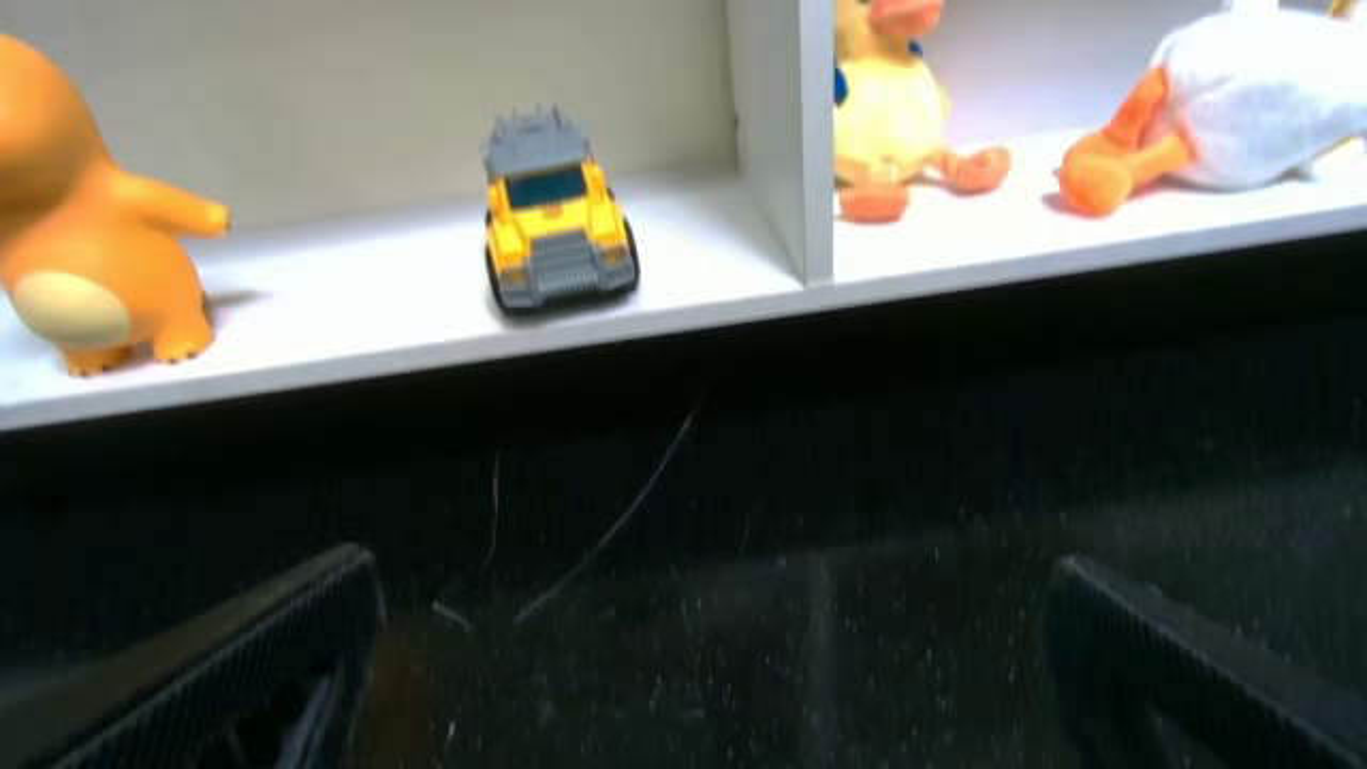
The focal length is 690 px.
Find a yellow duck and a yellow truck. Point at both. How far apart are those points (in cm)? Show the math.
Yellow duck: pixel (893, 107), depth ≈ 33.8 cm
Yellow truck: pixel (562, 259), depth ≈ 28.5 cm
Gap across the image ≈ 17.6 cm
Depth gap = 33.8 - 28.5 = 5.3 cm
Total distance = √(gap across the image² + depth gap²) = √(17.6² + 5.3²) = 18.4 cm
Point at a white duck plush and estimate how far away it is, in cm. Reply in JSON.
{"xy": [1242, 114], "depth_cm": 29.1}
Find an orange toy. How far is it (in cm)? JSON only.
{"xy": [97, 270], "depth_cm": 27.8}
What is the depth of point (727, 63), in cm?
41.8
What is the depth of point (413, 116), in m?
0.422
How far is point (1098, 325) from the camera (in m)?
0.435
